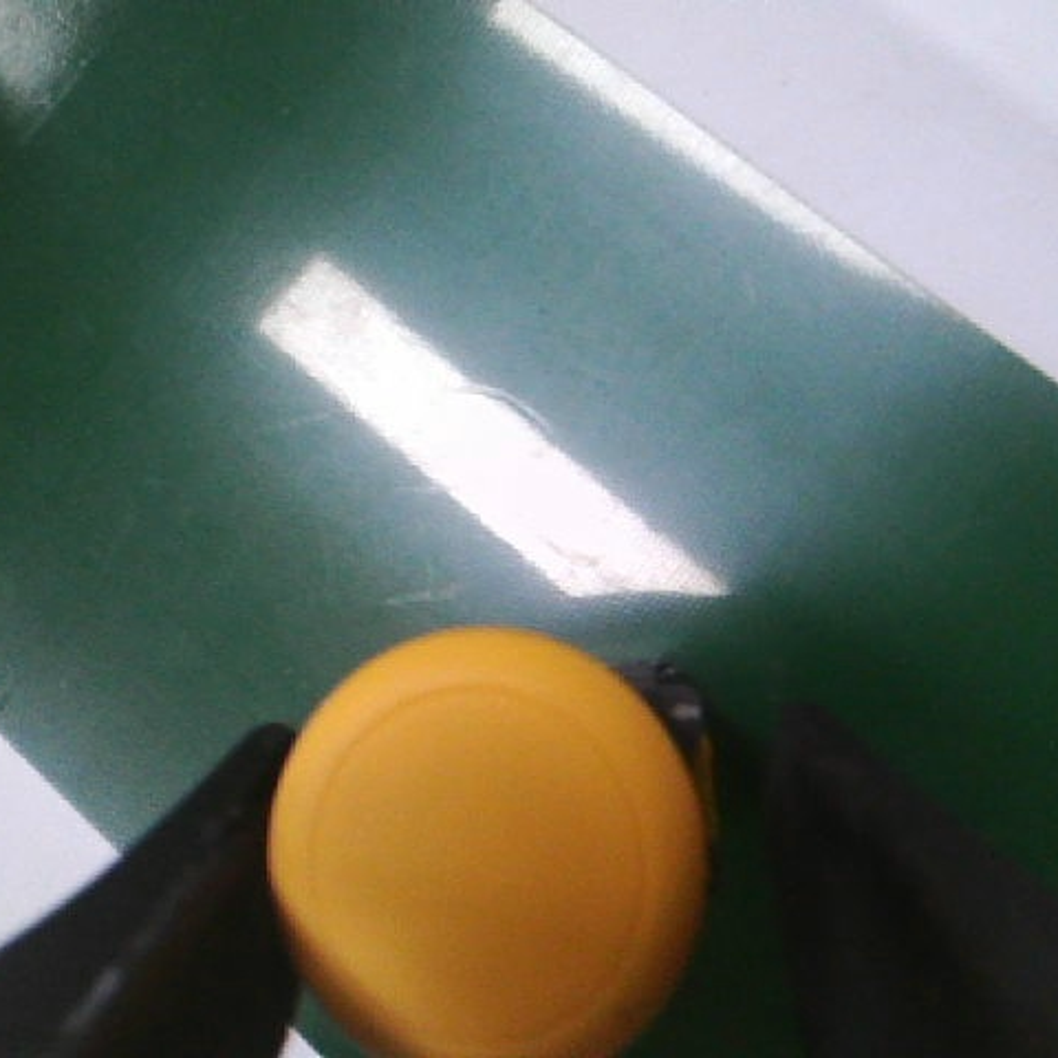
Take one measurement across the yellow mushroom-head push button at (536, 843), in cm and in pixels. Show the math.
Real span ≈ 3.7 cm
Opposite edges: (270, 843), (704, 843)
Apparent span = 704 − 270 = 434 px
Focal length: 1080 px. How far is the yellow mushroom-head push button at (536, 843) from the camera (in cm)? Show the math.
Distance = focal length × real span / apparent span = 1080 × 3.7 / 434 = 9.2 cm
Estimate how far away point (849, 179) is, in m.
0.242
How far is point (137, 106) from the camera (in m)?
0.189
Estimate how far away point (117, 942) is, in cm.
7.4
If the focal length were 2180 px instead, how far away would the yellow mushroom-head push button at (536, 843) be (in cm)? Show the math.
Distance = focal length × real span / apparent span = 2180 × 3.7 / 434 = 18.6 cm
